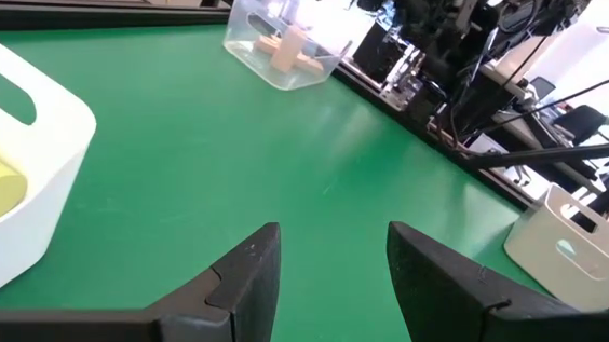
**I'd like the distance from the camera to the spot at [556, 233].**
427mm, roughly.

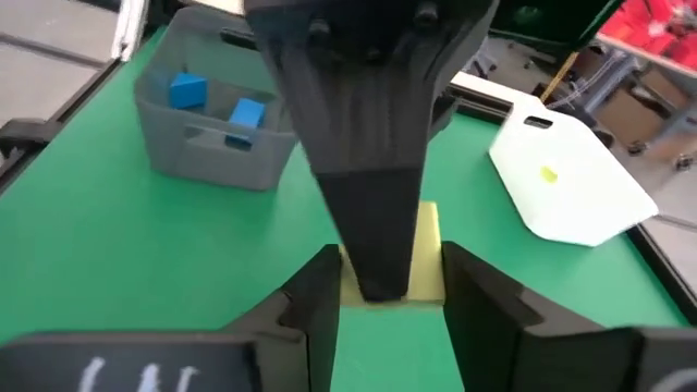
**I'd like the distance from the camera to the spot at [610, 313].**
393mm, roughly.

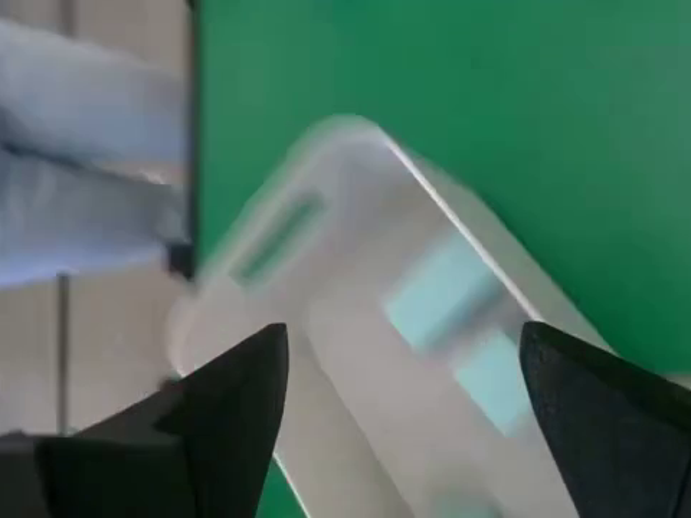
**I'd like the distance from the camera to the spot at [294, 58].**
265mm, roughly.

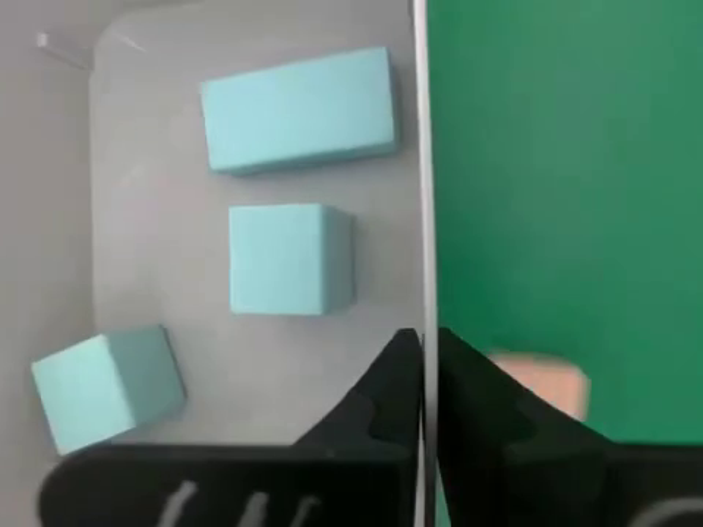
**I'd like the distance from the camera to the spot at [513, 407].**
66mm, roughly.

